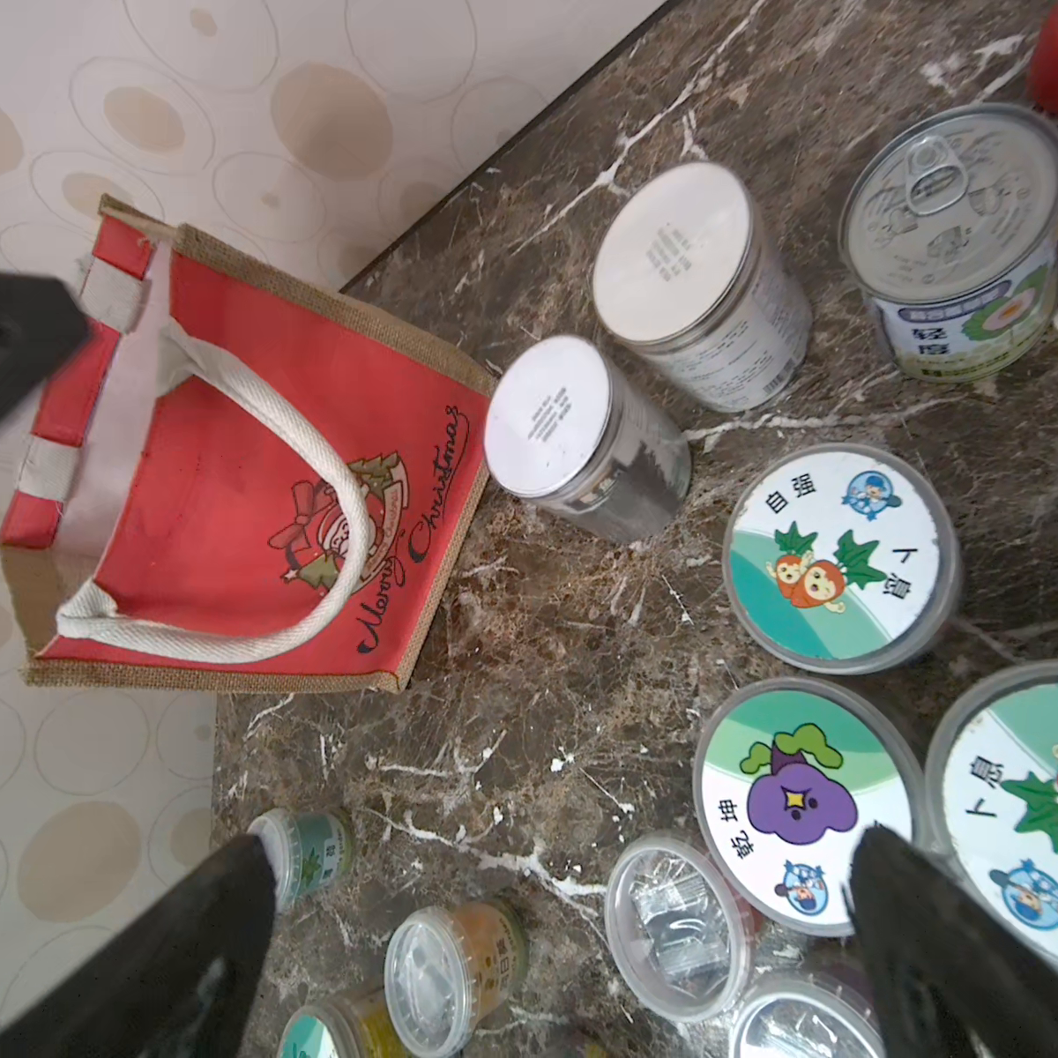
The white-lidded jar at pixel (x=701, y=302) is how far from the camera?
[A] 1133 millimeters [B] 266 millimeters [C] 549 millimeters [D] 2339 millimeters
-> [B] 266 millimeters
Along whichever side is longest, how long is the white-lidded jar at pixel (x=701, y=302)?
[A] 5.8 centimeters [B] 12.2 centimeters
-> [B] 12.2 centimeters
